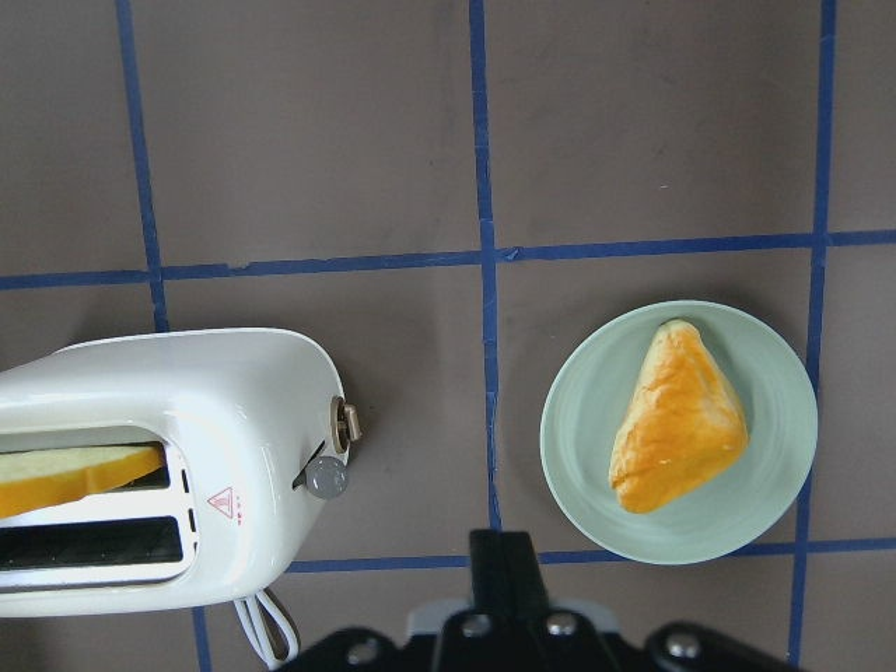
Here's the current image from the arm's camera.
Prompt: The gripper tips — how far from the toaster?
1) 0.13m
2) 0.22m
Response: 2

